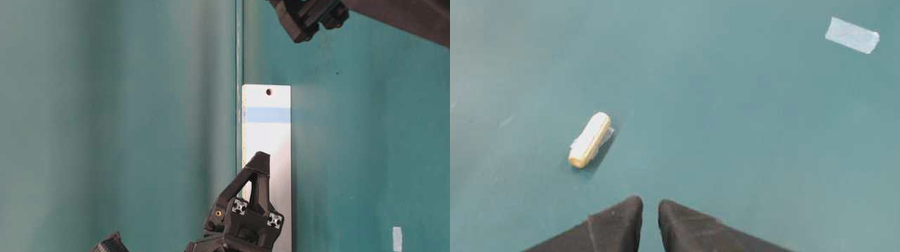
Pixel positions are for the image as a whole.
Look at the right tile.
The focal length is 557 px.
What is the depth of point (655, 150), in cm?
21.7
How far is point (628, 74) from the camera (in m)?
0.233
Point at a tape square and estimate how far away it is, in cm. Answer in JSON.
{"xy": [851, 34], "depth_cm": 27.5}
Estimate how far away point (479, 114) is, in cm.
20.9
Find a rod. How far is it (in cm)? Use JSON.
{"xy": [590, 140], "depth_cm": 20.6}
